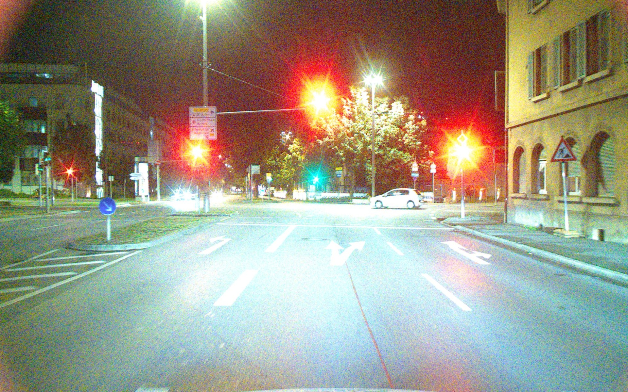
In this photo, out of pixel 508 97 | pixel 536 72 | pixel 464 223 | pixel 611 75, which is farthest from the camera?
pixel 464 223

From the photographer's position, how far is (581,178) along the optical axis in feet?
55.1

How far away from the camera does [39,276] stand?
30.2 ft

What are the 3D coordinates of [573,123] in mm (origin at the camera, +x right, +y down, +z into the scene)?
(8041, -2101, 16722)

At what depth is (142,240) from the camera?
14.1m

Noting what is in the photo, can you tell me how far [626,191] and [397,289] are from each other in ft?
29.5

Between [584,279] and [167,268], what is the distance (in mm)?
7756

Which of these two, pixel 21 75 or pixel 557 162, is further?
pixel 21 75

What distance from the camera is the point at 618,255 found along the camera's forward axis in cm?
1180

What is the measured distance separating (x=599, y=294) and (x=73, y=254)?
1054 cm

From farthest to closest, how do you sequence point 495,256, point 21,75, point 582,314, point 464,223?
point 21,75
point 464,223
point 495,256
point 582,314

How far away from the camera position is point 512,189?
71.2ft

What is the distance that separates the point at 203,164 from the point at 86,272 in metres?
19.6

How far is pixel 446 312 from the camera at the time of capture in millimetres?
6800

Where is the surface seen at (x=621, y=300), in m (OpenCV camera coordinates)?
(4.39, 1.49, 7.67)

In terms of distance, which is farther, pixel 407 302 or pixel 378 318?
pixel 407 302

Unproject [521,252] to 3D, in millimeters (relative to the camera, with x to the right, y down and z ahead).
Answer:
(5169, 1451, 13480)

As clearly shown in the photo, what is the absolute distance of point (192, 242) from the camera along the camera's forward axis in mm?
15203

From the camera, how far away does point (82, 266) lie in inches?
405

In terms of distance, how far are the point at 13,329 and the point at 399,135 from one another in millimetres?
57140

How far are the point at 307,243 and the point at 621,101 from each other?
30.5 ft

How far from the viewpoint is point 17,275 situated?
926cm
